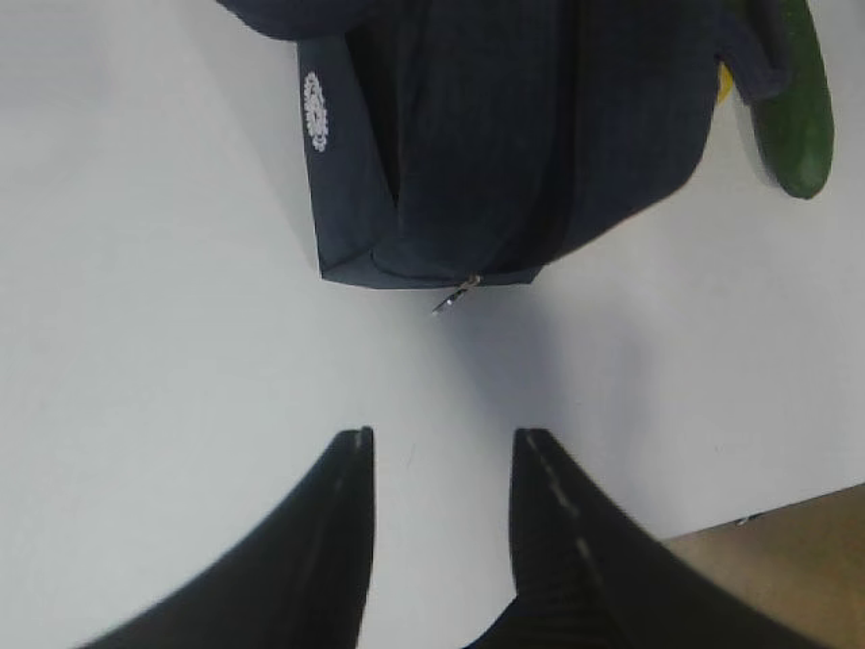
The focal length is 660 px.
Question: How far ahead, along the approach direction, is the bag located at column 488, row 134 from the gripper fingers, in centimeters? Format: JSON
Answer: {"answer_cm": 10.6}

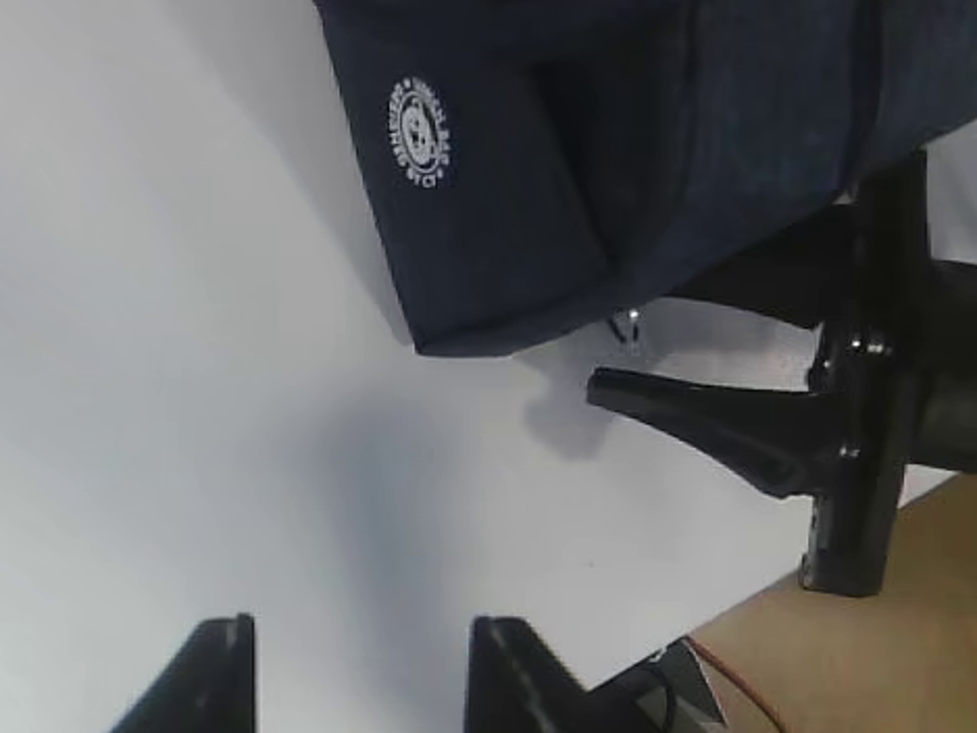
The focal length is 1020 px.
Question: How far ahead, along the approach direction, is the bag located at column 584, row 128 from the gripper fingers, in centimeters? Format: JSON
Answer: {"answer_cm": 17.0}

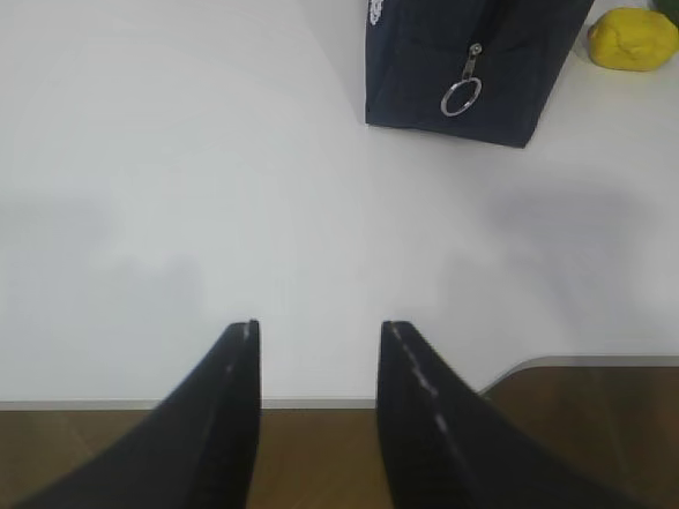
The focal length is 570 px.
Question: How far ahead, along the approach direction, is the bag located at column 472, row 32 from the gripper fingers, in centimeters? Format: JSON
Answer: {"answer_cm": 17.6}

